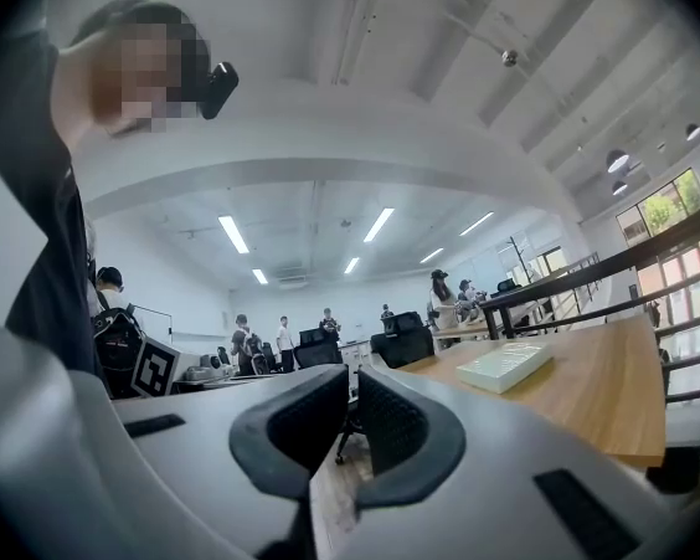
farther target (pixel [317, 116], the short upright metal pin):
No short upright metal pin visible.
true distance pixel [355, 144] to pixel [329, 284]:
5.3 m.
viewer distance to the box:
0.5 m.
